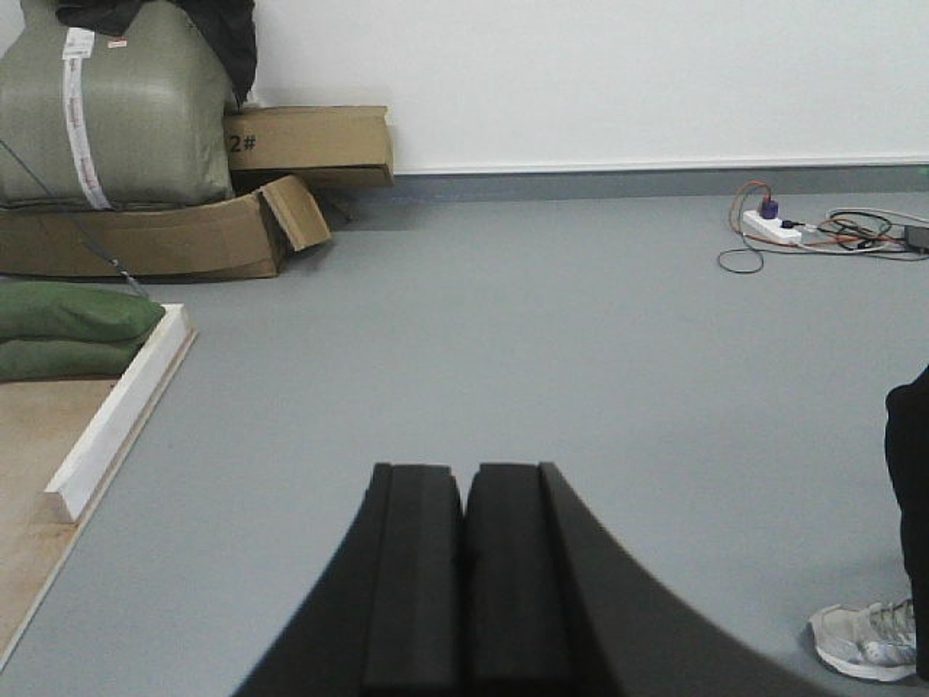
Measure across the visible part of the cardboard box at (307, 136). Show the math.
Physical span ≈ 24.5 cm
Opposite edges: (307, 108), (309, 187)
Span in pixels = √((309 - 307)² + (187 - 108)²) = 79 px
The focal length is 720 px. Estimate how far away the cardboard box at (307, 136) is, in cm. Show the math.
Depth = focal length · physical span / span in pixels = 720 · 24.5 / 79 = 223.3 cm
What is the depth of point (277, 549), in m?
1.263
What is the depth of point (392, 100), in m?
2.423
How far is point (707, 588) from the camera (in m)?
1.177
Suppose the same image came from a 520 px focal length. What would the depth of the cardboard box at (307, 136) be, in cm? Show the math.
Depth = focal length · physical span / span in pixels = 520 · 24.5 / 79 = 161.3 cm
